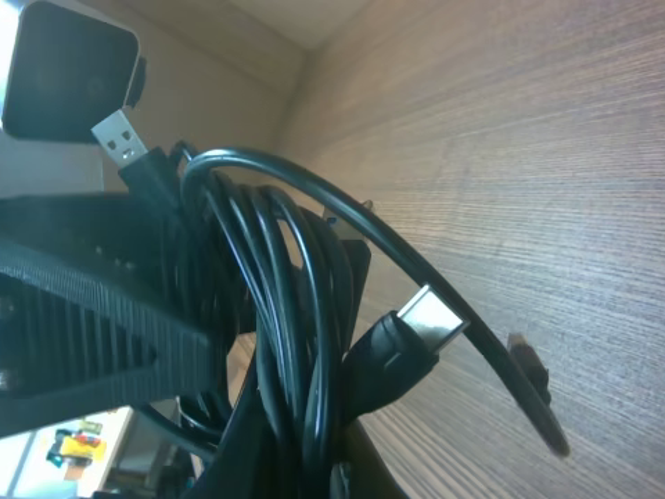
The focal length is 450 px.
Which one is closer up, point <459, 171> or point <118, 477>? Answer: point <459, 171>
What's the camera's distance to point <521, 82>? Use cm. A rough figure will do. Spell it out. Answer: thirty-six centimetres
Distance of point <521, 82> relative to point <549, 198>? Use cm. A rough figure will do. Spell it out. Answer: twelve centimetres
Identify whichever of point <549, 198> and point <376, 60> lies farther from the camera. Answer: point <376, 60>
